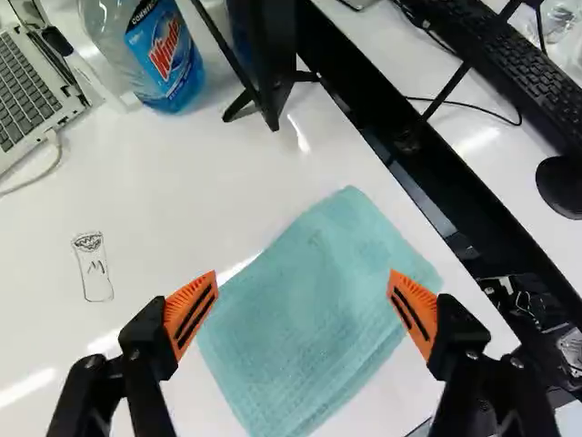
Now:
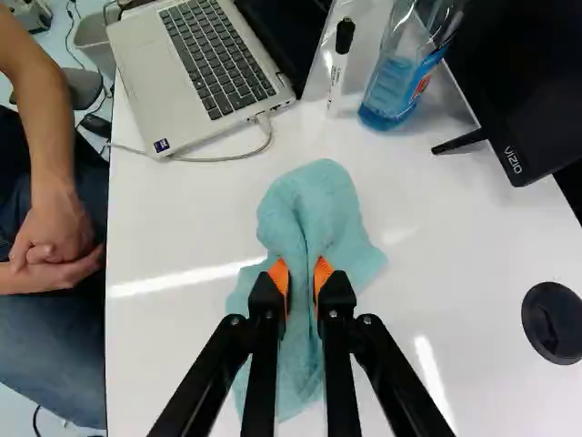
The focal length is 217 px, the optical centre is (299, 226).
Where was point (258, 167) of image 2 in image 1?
[55, 183]
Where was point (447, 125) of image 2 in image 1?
[238, 89]
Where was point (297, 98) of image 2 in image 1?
[87, 105]
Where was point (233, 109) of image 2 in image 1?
[23, 135]
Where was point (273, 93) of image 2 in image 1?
[59, 107]
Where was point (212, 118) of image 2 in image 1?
[5, 150]
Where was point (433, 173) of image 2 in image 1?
[225, 140]
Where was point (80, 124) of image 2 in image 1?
out of view
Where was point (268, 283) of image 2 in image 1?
moved
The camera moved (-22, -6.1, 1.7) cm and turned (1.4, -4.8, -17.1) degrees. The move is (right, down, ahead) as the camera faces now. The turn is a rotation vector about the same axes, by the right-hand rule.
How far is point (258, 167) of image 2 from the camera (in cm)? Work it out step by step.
In image 1: (55, 183)
Lens distortion: too large to triangulate
Depth by eye ≈ 29.6 cm
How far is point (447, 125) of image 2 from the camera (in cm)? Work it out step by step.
In image 1: (238, 89)
Lens distortion: small
Without the rotation = (238, 89) rotated by (-1.4, 4.8, 17.1) degrees = (298, 89)
Disparity in x = 298 - 447 = -149 px
Pixels from centre = 298 - 299 = -1 px
Depth = (focal length · move right - pixels from centre · move ahead) / disparity = (217 · (-22) - (-1) · 1.7) / (-149) = (-4774 - (-1.7)) / (-149) = -4772.3 / (-149) = 32.0 cm
